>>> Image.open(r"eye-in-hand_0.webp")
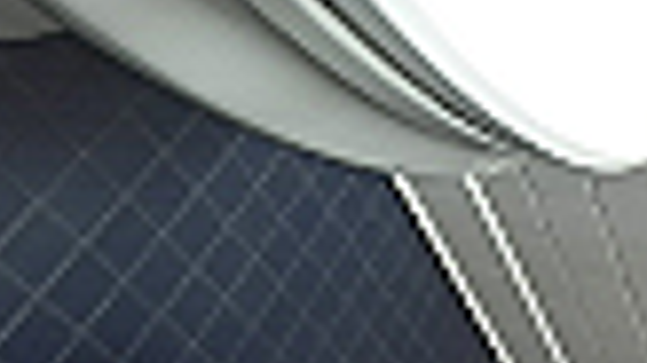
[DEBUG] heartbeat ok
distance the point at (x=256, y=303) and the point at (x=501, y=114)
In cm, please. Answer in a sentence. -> The 3D distance between the point at (x=256, y=303) and the point at (x=501, y=114) comes to 61.1 cm.
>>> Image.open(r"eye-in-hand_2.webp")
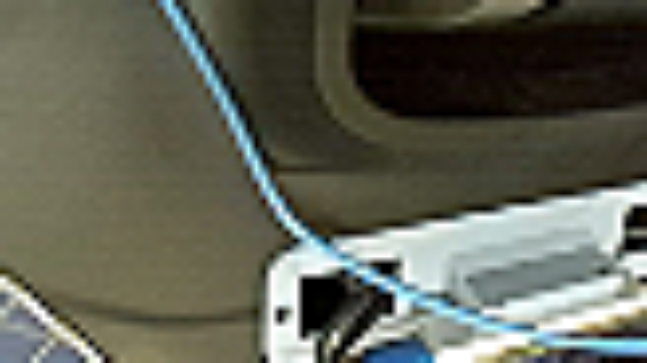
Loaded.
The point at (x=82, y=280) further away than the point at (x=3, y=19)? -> yes
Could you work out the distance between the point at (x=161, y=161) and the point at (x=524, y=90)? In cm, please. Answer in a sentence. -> The real-world distance between the point at (x=161, y=161) and the point at (x=524, y=90) is approximately 12.9 cm.
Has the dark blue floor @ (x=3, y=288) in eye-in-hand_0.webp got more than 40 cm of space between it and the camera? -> yes
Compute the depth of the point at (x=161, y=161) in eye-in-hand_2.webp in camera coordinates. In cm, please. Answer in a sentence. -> The camera sees the point at (x=161, y=161) in eye-in-hand_2.webp at a depth of 22.3 cm.
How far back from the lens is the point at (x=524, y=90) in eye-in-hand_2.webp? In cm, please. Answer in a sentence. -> The scene depth at the point at (x=524, y=90) in eye-in-hand_2.webp is 25.2 cm.
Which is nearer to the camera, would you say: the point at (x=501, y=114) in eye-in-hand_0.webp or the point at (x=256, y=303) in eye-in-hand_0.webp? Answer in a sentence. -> Depth-wise, of the point at (x=501, y=114) in eye-in-hand_0.webp and the point at (x=256, y=303) in eye-in-hand_0.webp, the nearer is the point at (x=501, y=114) in eye-in-hand_0.webp.
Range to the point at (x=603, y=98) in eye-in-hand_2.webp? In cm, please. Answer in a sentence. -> Measured from the camera, the point at (x=603, y=98) in eye-in-hand_2.webp is 25.4 cm away.
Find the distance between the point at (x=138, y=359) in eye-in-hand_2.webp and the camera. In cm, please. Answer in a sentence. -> In camera coordinates, the point at (x=138, y=359) in eye-in-hand_2.webp has a depth of 25.2 cm.
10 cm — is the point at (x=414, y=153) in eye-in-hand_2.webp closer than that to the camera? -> no
